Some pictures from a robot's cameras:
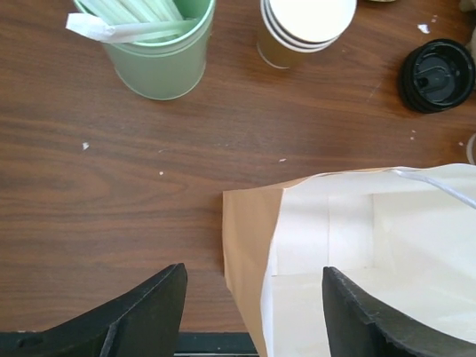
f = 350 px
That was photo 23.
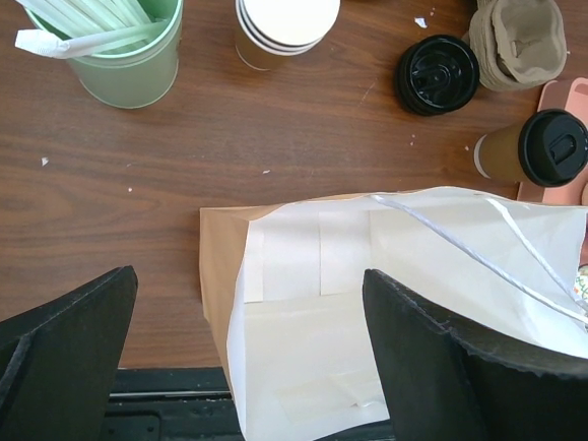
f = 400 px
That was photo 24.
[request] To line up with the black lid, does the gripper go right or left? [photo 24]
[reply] right
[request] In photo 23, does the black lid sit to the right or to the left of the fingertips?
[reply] right
